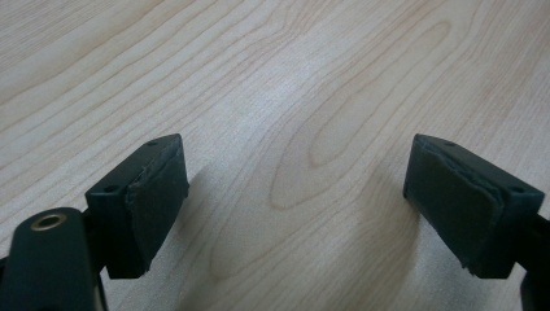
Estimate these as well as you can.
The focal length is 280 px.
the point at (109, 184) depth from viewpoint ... 62 millimeters.
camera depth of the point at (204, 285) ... 89 millimeters.
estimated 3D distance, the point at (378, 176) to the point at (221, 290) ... 68 millimeters.
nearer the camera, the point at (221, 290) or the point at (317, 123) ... The point at (221, 290).
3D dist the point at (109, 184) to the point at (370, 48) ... 123 millimeters.
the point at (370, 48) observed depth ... 133 millimeters.
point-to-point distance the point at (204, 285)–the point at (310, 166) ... 55 millimeters.
